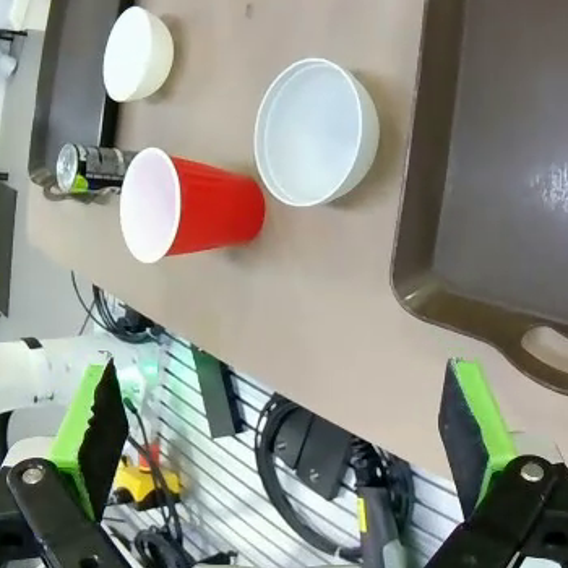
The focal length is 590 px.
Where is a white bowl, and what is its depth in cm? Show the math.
Position in the image: (318, 114)
Edges: (317, 59), (317, 203)
Size in pixels = 203 − 59 = 144 px
Physical size ≈ 11.3 cm
Distance from the camera = focal length × physical size ÷ size in pixels = 590 × 11.3 ÷ 144 = 46.3 cm
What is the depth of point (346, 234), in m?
0.471
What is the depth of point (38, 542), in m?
0.081
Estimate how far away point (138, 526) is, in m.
0.925
